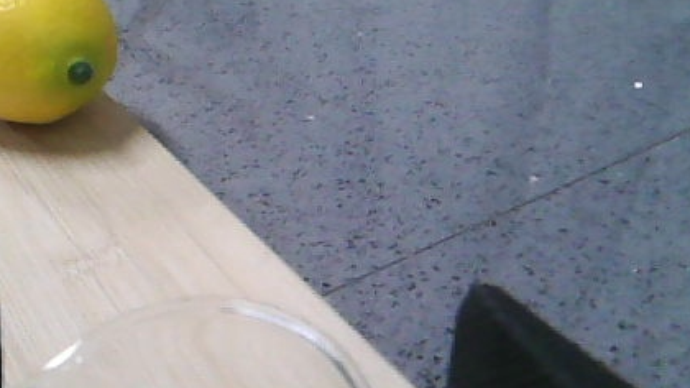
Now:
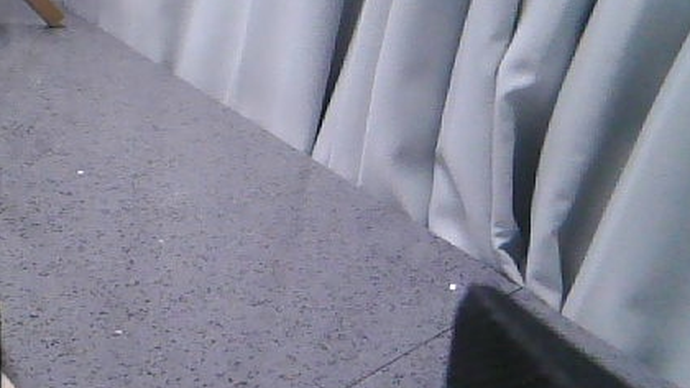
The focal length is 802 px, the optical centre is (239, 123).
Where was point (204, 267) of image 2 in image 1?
[417, 52]
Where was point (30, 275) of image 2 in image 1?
[205, 74]
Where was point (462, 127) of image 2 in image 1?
out of view
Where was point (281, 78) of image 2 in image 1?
out of view
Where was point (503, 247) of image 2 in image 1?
out of view
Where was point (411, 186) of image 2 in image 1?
out of view
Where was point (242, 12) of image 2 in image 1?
out of view
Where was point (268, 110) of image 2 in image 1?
out of view
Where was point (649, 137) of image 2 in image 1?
out of view
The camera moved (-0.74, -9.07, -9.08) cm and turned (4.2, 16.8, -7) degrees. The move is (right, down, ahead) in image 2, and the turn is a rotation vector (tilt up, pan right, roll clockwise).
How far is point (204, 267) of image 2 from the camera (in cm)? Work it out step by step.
In image 1: (417, 52)
Lens distortion: small
Without the rotation = (417, 52) rotated by (-4.2, -16.8, 7) degrees = (183, 120)
Shift in y = 120 - 267 = -147 px
Pixels from centre = 120 - 123 = -3 px
Depth = (focal length * move down - pixels from centre * move ahead) / shift = (802 * (-9.07) - (-3) * (-9.08)) / (-147) = (-7274.14 - 27.24) / (-147) = -7301.38 / (-147) = 49.7 cm
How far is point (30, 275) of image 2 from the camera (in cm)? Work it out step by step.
In image 1: (205, 74)
Lens distortion: small
Without the rotation = (205, 74) rotated by (-4.2, -16.8, 7) degrees = (-37, 113)
Shift in y = 113 - 275 = -162 px
Pixels from centre = 113 - 123 = -10 px
Depth = (focal length * move down - pixels from centre * move ahead) / shift = (802 * (-9.07) - (-10) * (-9.08)) / (-162) = (-7274.14 - 90.8) / (-162) = -7364.94 / (-162) = 45.5 cm
